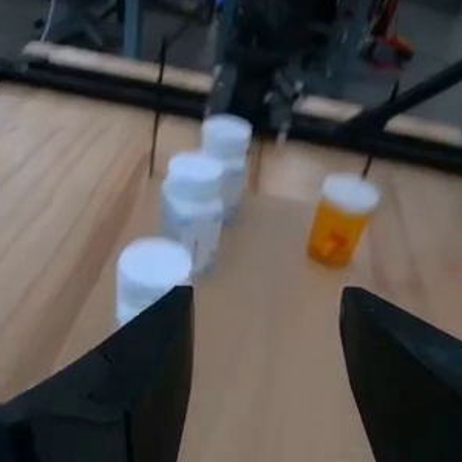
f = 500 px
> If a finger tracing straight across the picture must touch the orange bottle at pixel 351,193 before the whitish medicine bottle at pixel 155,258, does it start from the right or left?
right
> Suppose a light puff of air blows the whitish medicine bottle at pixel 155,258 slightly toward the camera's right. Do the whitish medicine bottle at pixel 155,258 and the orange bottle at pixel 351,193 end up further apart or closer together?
closer together
